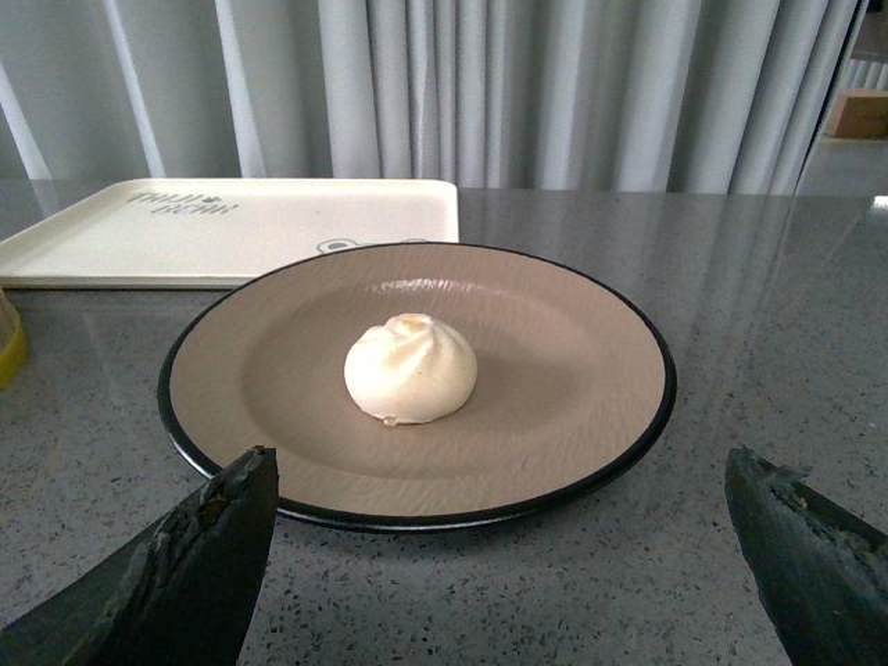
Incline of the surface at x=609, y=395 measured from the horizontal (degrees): 26°
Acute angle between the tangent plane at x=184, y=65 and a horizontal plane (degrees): 88°
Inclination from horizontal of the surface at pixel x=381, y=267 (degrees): 42°
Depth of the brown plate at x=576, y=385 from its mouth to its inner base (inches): 1.5 inches
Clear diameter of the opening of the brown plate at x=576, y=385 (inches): 7.9 inches
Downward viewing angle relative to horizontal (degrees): 29°
